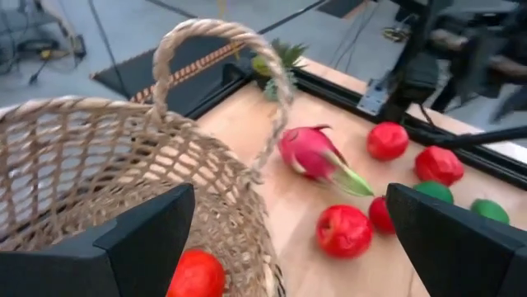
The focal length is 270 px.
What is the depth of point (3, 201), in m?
0.30
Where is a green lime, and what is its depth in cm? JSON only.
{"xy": [486, 207], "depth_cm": 47.4}
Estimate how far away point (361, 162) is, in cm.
57.1
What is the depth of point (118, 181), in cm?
39.1
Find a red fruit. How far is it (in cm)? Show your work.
Pixel: (344, 228)
Edge pixels: (316, 231), (372, 231)
Size in the image = 372 - 316 = 56 px
True size: about 8.0 cm
Depth = focal length * true size / size in the image = 270 * 8.0 / 56 = 38.6 cm
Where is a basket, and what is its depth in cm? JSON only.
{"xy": [97, 153], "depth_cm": 34.5}
